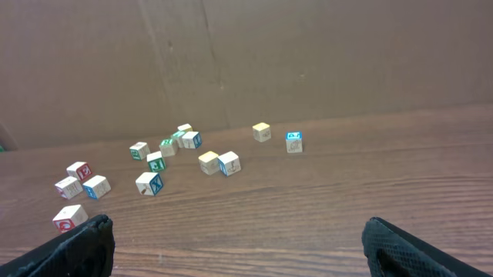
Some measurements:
The small letter cube near (69,188) stays where it is. Does the whitish cube near (229,166) need to be moved left or right to reach it?

left

Does the whitish cube near (229,166) come in wider than 0.6 in? Reply YES or NO.

YES.

